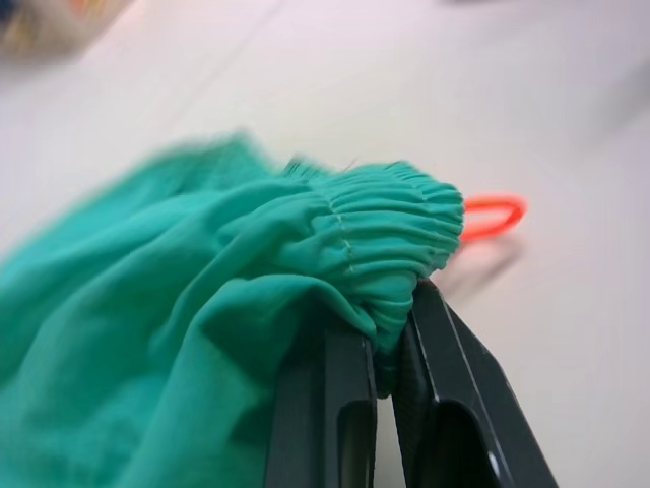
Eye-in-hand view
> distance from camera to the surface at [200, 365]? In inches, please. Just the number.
2.7
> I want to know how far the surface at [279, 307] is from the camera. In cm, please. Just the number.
6.8
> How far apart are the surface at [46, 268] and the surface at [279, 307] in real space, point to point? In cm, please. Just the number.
8.5
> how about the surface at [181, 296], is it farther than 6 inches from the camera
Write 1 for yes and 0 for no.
0
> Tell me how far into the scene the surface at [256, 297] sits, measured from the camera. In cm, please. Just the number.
6.8
